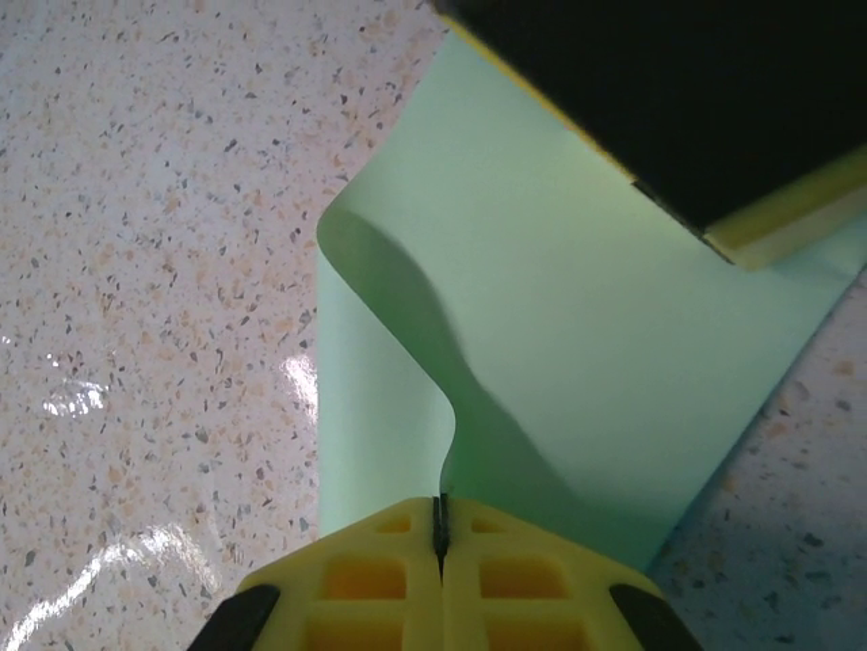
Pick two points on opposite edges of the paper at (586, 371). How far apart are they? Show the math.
True size ≈ 9.2 cm
Edges: (321, 253), (735, 438)
Size in the image = √((735 − 321)² + (438 − 253)²) = 453 px
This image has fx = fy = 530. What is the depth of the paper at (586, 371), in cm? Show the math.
Depth = focal length × true size ÷ size in the image = 530 × 9.2 ÷ 453 = 10.8 cm
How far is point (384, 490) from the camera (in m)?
0.112
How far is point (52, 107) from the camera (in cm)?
17.5
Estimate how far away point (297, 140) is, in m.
0.134
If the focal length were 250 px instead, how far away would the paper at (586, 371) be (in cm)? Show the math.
Depth = focal length × true size ÷ size in the image = 250 × 9.2 ÷ 453 = 5.1 cm
